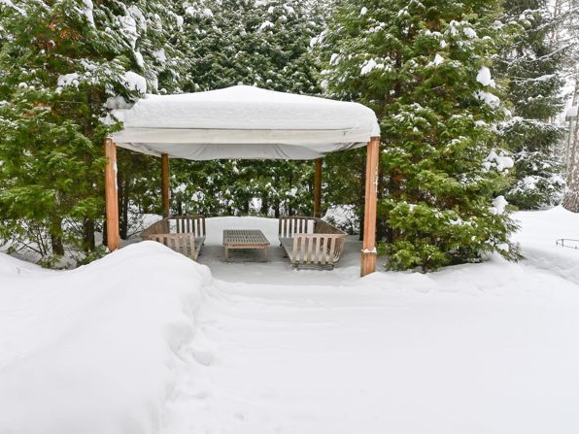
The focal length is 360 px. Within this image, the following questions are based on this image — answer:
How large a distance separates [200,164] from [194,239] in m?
3.81

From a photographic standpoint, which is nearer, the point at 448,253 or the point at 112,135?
the point at 112,135

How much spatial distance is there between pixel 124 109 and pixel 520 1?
13.3 m

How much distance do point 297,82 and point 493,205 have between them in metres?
6.95

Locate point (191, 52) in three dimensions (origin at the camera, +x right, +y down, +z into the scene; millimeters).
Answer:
(-3033, -4987, 10729)

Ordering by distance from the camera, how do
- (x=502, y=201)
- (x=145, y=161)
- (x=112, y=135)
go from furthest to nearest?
(x=145, y=161), (x=502, y=201), (x=112, y=135)

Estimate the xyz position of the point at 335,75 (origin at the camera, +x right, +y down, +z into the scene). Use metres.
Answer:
(0.84, -2.76, 7.19)

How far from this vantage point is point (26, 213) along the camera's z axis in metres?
5.15

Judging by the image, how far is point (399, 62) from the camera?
715cm

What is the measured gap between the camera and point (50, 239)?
6152 mm

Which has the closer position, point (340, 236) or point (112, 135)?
point (112, 135)

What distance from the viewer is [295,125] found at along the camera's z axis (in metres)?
5.33

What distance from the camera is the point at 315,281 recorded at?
602 centimetres

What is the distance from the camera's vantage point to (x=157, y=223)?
290 inches

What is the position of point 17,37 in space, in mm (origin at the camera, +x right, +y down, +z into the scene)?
(-4232, -2791, 5174)

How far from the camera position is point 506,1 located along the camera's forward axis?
1260cm

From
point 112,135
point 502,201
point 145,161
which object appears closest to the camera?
point 112,135

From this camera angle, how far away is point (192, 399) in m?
2.54

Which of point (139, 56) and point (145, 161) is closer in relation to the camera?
point (139, 56)

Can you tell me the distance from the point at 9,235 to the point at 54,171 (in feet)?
4.14

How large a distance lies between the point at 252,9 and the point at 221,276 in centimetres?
935

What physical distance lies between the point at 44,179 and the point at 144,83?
86.3 inches

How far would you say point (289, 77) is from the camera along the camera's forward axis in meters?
11.3
